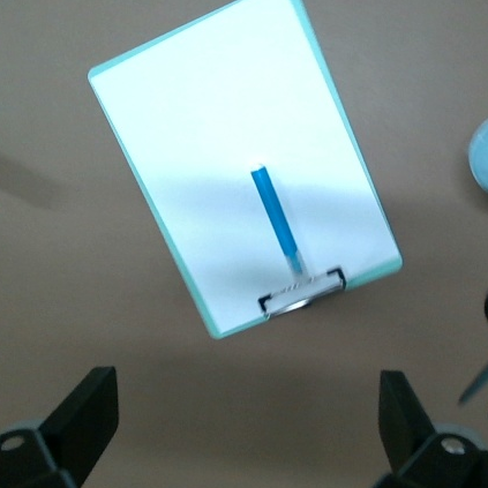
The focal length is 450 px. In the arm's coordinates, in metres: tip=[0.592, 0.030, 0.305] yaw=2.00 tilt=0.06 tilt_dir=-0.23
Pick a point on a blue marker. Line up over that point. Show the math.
Blue marker: at (262, 181)
Where the gripper would land: (278, 231)
Gap right in the picture: about -0.016 m
Gap up in the picture: about 0.050 m
Picture right, in the arm's axes = (cos(yaw), sin(yaw)) = (cos(2.00), sin(2.00)) = (-0.416, 0.909)
Picture up, in the arm's axes = (-sin(yaw), cos(yaw)) = (-0.909, -0.416)
Move = gap right * picture right + gap up * picture up = -0.016 * (-0.416, 0.909) + 0.050 * (-0.909, -0.416) = (-0.039, -0.035) m
New position = tip + move = (0.592, 0.030) + (-0.039, -0.035) = (0.553, -0.005) m
Length of the move = sqrt((-0.039)^2 + (-0.035)^2) = 0.052 m
Already lined up (within 0.02 m)? 0.052 >= 0.02, so no
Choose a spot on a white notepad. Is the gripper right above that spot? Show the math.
White notepad: at (231, 92)
Where the gripper would land: (278, 231)
Gap right in the picture: about -0.045 m
Gap up in the picture: about 0.138 m
Picture right, in the arm's axes = (cos(yaw), sin(yaw)) = (cos(2.00), sin(2.00)) = (-0.416, 0.909)
Picture up, in the arm's axes = (-sin(yaw), cos(yaw)) = (-0.909, -0.416)
Move = gap right * picture right + gap up * picture up = -0.045 * (-0.416, 0.909) + 0.138 * (-0.909, -0.416) = (-0.107, -0.098) m
New position = tip + move = (0.592, 0.030) + (-0.107, -0.098) = (0.485, -0.068) m
Length of the move = sqrt((-0.107)^2 + (-0.098)^2) = 0.145 m
Lined up (within 0.02 m)? 0.145 >= 0.02, so no
